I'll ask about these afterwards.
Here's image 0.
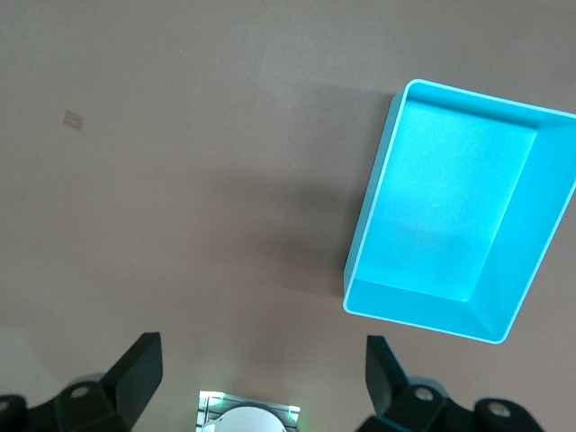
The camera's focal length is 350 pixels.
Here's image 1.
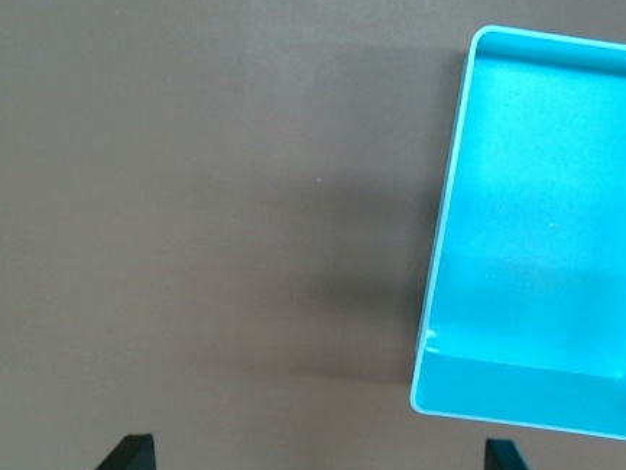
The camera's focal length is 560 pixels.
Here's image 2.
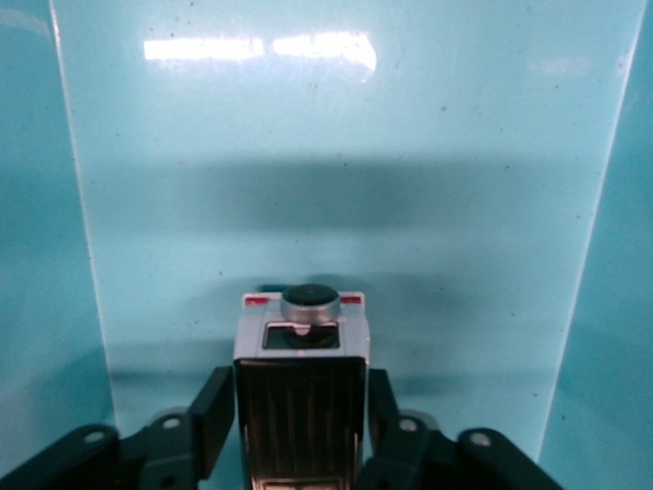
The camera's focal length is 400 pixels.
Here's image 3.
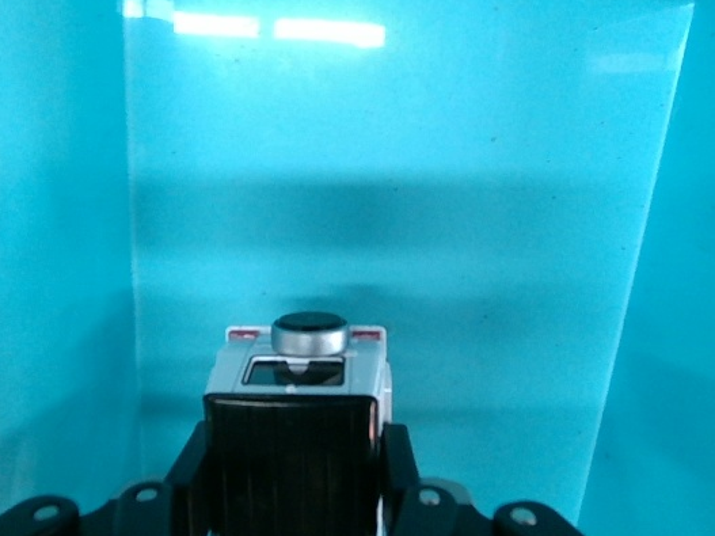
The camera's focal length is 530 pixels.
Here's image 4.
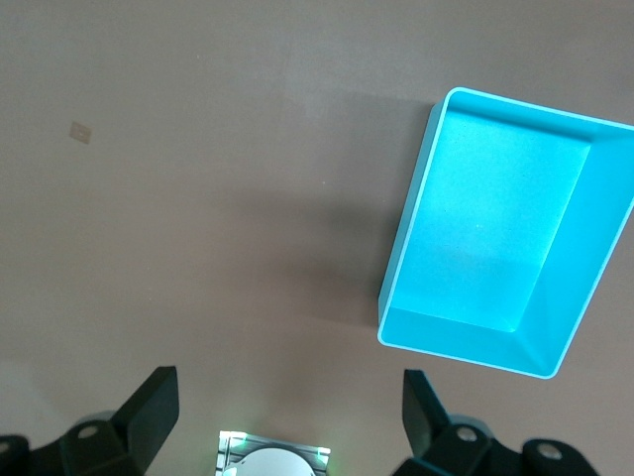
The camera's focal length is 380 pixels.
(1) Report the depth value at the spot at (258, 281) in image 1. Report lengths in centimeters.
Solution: 57.6 cm
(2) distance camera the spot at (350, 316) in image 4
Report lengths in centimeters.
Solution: 60.0 cm
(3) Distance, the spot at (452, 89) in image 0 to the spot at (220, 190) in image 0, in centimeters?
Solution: 35.7 cm
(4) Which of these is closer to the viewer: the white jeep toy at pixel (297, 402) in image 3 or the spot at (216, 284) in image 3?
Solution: the white jeep toy at pixel (297, 402) in image 3
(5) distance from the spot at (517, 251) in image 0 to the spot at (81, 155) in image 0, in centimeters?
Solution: 68.5 cm
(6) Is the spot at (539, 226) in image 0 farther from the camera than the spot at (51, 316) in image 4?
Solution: no
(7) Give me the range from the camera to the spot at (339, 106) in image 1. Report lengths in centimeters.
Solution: 52.1 cm
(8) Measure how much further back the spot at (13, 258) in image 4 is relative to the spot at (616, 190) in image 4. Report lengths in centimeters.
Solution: 15.1 cm
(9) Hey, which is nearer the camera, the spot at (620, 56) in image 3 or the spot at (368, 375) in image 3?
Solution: the spot at (368, 375) in image 3
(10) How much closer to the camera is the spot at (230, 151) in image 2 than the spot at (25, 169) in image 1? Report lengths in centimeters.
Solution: 42.3 cm
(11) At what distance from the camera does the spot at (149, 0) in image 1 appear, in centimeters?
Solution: 52.0 cm
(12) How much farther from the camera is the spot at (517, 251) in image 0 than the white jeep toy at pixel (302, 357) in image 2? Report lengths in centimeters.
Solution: 36.6 cm
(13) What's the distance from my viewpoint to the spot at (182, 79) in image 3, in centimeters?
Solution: 19.7 cm
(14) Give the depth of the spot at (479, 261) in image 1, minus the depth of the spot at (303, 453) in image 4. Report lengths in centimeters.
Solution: -14.2 cm
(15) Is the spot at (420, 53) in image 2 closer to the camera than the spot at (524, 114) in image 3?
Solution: yes
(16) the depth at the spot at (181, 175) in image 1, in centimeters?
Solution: 55.8 cm
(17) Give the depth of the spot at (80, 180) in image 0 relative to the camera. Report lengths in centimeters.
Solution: 56.9 cm
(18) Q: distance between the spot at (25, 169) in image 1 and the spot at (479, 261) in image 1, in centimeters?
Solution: 45.8 cm
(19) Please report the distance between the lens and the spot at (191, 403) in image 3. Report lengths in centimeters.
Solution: 23.6 cm
